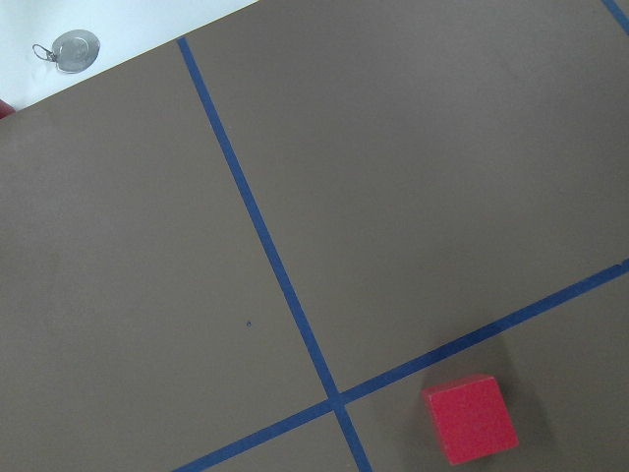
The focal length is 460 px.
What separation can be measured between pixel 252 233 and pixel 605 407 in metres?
0.333

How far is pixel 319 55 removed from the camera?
468 mm

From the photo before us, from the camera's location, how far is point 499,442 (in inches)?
12.74

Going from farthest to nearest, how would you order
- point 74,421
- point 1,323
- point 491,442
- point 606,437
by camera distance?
point 1,323
point 74,421
point 606,437
point 491,442

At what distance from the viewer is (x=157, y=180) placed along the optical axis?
1.488ft

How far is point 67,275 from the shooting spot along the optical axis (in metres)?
0.440

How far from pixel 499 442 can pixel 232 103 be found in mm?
382

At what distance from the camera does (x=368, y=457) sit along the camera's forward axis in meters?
0.376

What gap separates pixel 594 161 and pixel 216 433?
1.357ft

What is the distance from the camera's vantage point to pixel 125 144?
18.37 inches

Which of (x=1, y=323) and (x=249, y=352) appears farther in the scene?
(x=1, y=323)

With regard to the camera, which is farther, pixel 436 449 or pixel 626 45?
pixel 626 45

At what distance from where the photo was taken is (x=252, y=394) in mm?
397

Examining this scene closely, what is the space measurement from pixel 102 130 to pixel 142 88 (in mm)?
60

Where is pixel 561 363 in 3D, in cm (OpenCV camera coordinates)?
(20.5, 10.4, 37.8)

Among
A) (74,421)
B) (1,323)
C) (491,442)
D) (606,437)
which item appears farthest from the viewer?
(1,323)

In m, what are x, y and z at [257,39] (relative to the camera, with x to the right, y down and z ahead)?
(-0.060, -0.208, 0.480)

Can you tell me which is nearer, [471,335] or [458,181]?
[471,335]

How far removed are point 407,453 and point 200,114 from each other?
37.0 centimetres

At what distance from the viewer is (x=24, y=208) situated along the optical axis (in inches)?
18.15

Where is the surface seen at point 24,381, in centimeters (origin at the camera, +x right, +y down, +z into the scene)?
(-26.9, 13.2, 42.0)

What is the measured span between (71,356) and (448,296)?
0.348 meters

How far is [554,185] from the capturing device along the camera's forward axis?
0.412m
